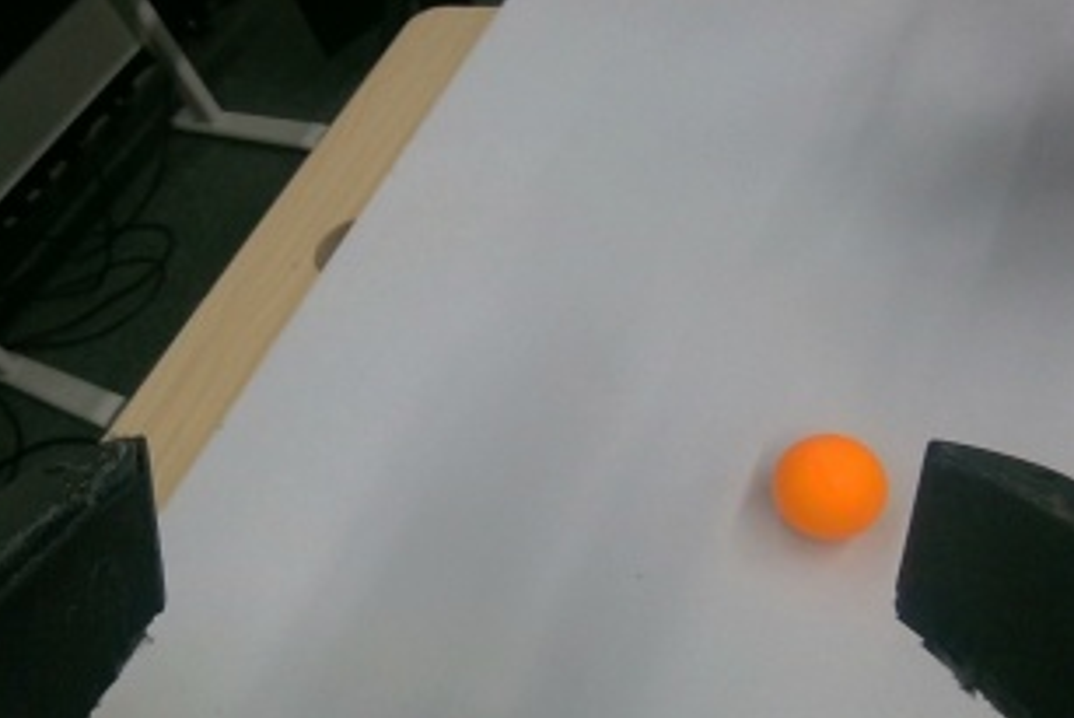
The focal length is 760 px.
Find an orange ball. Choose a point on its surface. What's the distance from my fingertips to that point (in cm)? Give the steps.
Where the fingertips would meet: pixel (526, 464), depth ≈ 11.4 cm
Orange ball: pixel (830, 488), depth ≈ 27.6 cm
Ahead = object depth - fingertip depth = 27.6 - 11.4 = 16.2 cm
Right of the fingertips ≈ 12.5 cm
Down from the fingertips ≈ 2.0 cm
Total distance = √(ahead² + right² + down²) = √(16.2² + 12.5² + 2.0²) = 20.6 cm
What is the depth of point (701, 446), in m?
0.338
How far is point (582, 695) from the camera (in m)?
0.301
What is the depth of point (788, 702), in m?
0.278
